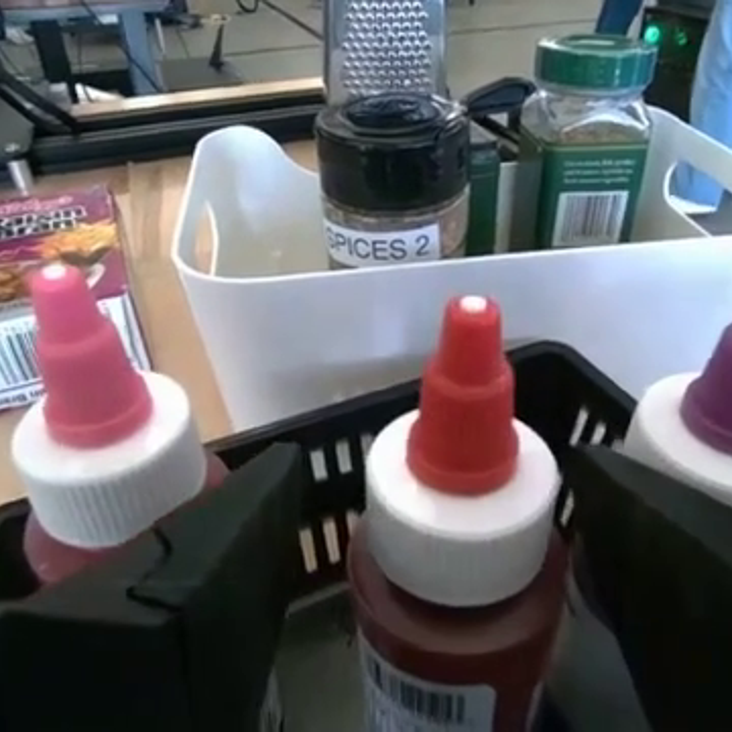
[request] If you push the green-lidded jar seen at (590, 123) sideways from its right side, as seen from the camera, does it move toward the gripper or away from the gripper?
[reply] toward the gripper
[request] In a 180-degree rotated copy of this photo, is the gripper to the right of the green-lidded jar seen at (590, 123)?
[reply] yes
[request] With only the camera's flash as light, would the red-capped bottle seen at (460, 440) receive less flash light than the black-lidded jar seen at (391, 173)?
[reply] no
[request] Suppose someone insists the red-capped bottle seen at (460, 440) is not closer to the camera than the black-lidded jar seen at (391, 173). Are they wrong or right?
[reply] wrong
[request] To fix the centring error on the white bin seen at (712, 242), should the camera be rotated left or right?
[reply] right
